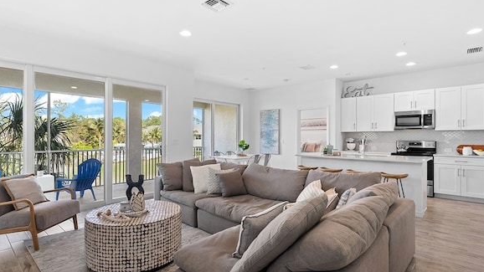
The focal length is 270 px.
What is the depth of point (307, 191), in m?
2.820
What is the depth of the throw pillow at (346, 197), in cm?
230.3
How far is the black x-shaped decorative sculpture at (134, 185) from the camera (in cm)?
295.9
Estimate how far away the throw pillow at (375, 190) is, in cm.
211.5
